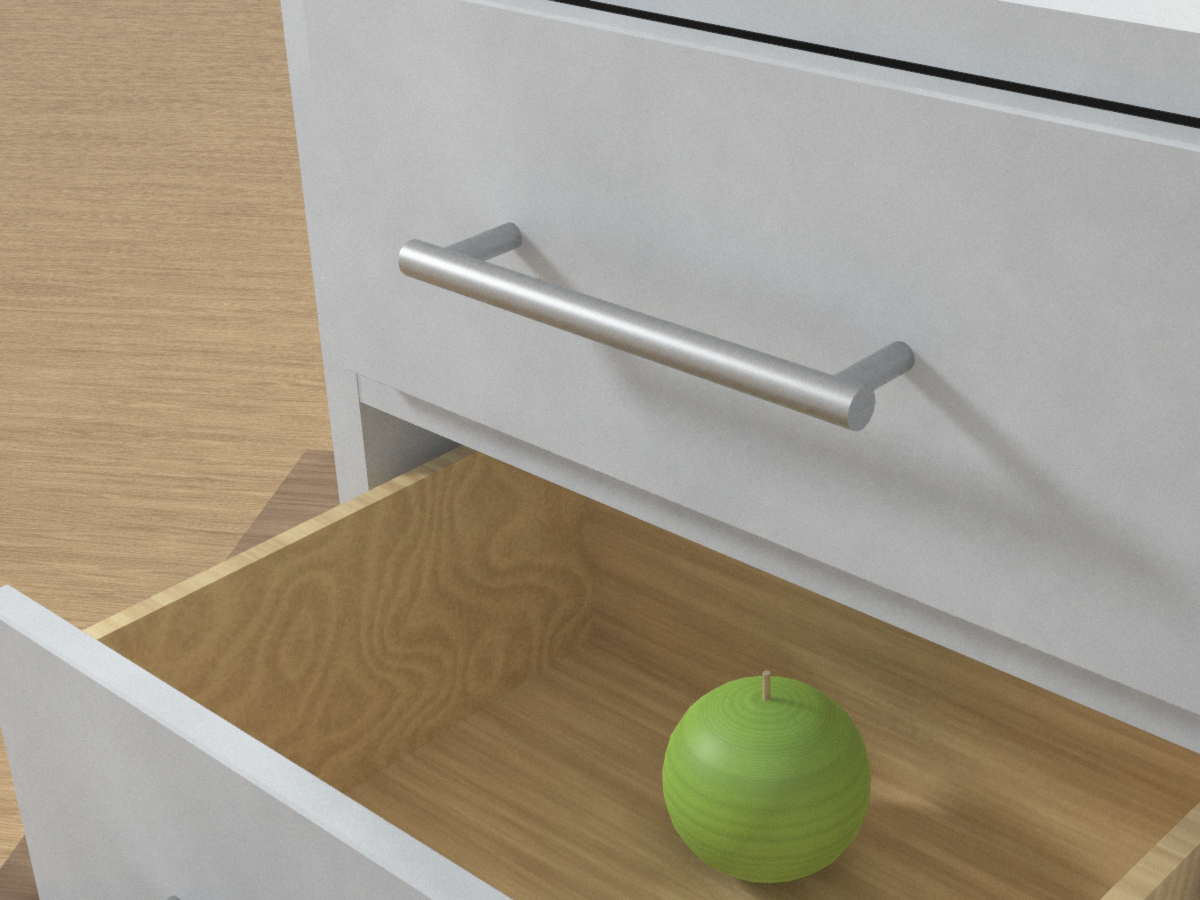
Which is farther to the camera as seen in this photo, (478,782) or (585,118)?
(478,782)

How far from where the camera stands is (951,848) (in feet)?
2.12

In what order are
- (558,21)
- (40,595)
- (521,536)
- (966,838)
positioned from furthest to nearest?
(40,595), (521,536), (966,838), (558,21)

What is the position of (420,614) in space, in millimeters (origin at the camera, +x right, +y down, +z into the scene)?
(-65, 60, 687)

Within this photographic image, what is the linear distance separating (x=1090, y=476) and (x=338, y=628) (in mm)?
304

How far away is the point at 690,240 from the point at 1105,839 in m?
0.26

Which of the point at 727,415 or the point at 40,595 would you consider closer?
the point at 727,415

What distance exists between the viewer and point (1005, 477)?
459 mm

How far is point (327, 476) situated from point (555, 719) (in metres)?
0.27

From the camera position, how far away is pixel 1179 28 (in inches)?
15.72

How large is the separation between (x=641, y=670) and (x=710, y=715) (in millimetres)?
132

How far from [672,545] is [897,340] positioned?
0.848 feet

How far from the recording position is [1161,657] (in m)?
0.45

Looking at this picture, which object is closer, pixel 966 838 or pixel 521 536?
pixel 966 838

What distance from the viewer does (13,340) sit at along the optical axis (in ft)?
10.66

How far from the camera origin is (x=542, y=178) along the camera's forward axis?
535mm

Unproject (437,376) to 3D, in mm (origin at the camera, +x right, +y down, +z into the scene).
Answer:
(-52, -23, 604)

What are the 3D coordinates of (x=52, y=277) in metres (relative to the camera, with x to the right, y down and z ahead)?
(-1.012, -0.319, 3.505)

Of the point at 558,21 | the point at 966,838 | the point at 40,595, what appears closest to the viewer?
the point at 558,21

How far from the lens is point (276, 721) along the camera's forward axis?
0.65m

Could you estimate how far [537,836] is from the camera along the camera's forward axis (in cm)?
65.9

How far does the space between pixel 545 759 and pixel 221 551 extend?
76.36 inches

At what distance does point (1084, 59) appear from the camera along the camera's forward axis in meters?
0.42
